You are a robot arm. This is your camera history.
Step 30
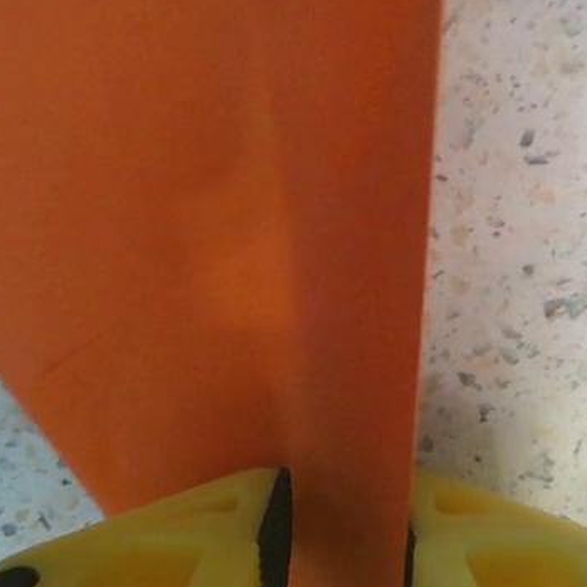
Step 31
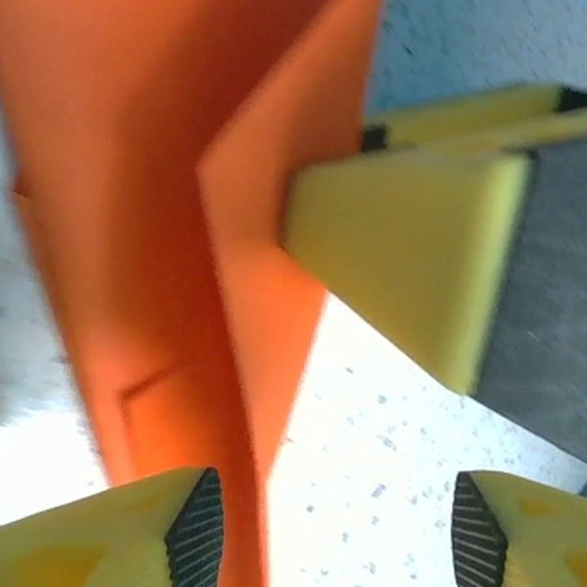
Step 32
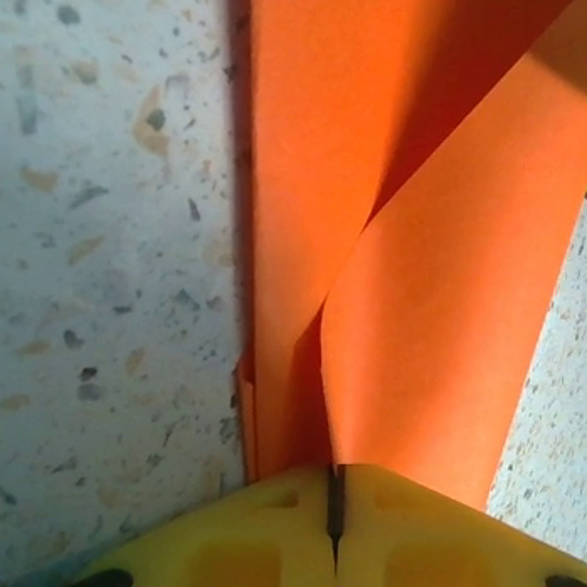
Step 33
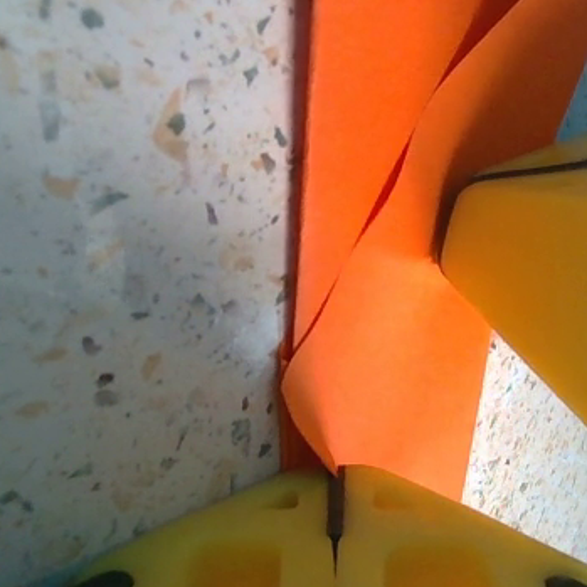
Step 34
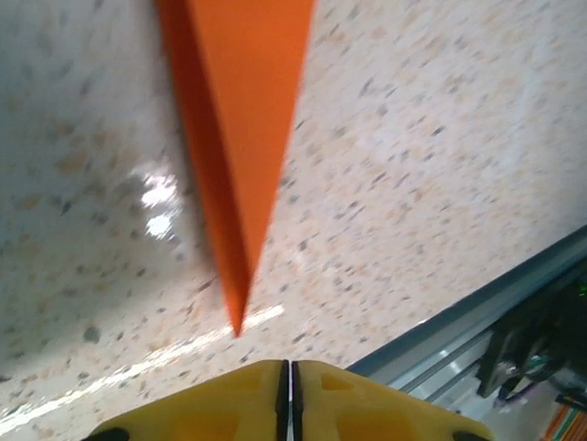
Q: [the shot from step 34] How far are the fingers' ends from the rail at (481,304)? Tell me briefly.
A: approx 0.213 m
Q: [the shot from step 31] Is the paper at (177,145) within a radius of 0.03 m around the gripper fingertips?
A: no
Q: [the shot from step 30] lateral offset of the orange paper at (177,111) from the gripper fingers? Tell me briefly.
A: 0.022 m to the left or so.
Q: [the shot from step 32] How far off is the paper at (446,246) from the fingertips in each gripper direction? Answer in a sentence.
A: The paper at (446,246) is 0.015 m to the right, 0.033 m up and 0.015 m forward.
